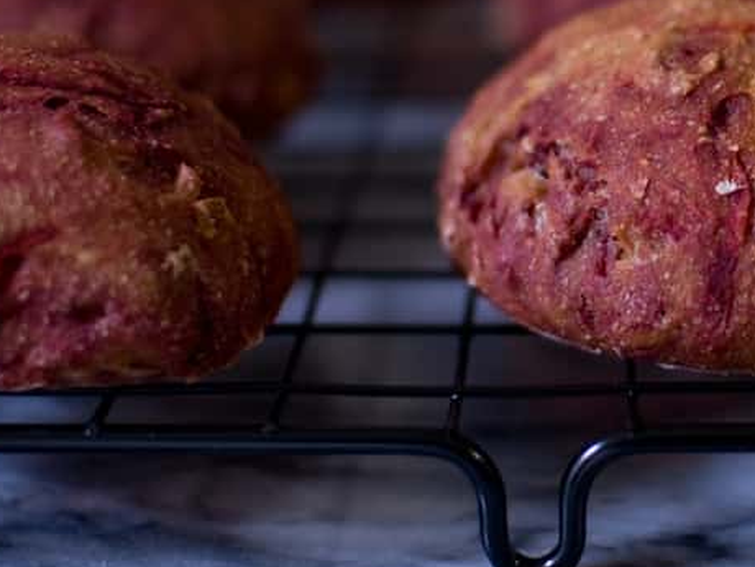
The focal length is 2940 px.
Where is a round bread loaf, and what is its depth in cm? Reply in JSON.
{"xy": [732, 193], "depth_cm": 44.7}
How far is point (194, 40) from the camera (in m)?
0.544
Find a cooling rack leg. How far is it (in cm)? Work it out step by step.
Location: (501, 511)
Endpoints: (476, 505), (586, 518)
Size in pixels = √((586 - 476)² + (518 - 505)²) = 111 px
Actual size ≈ 1.6 cm
Depth = focal length · actual size / size in pixels = 2940 · 1.6 / 111 = 42.4 cm
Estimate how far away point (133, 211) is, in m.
0.431
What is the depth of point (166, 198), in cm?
43.7
